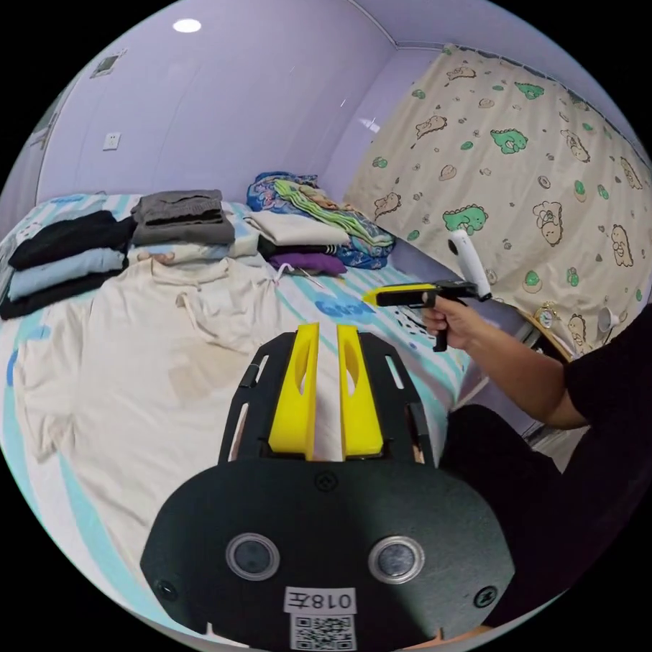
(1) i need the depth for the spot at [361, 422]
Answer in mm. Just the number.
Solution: 69
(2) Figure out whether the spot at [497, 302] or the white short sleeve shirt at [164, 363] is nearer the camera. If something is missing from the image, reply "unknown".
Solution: white short sleeve shirt at [164, 363]
